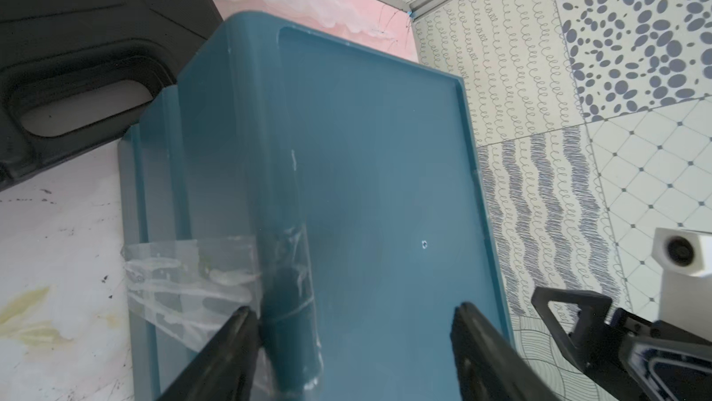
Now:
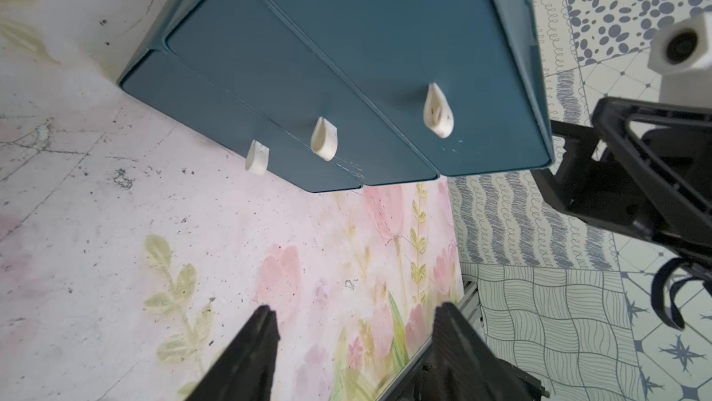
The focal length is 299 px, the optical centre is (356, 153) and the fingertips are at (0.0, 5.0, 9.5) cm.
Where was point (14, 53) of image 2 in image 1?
[36, 353]
